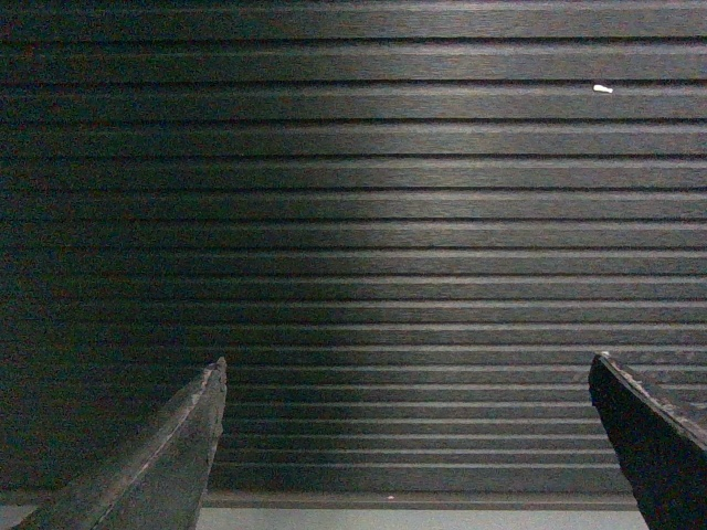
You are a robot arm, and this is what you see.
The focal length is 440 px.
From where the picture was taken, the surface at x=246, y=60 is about 0.268 m away.
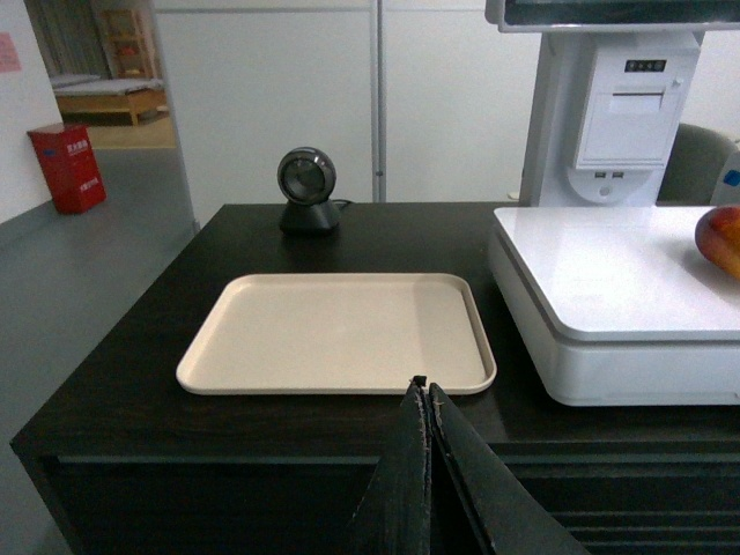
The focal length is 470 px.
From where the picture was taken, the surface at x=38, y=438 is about 0.382 m away.
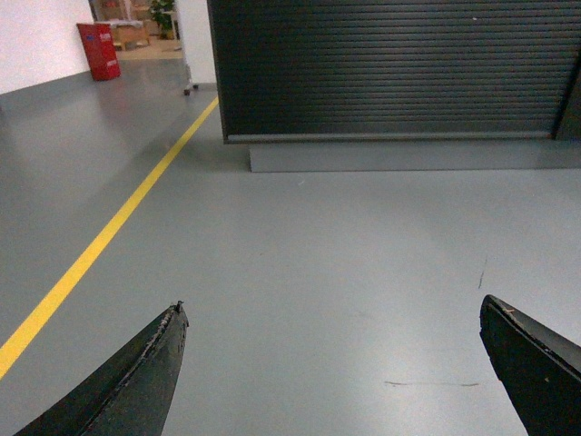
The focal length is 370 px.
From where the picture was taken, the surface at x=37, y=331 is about 0.814 m away.
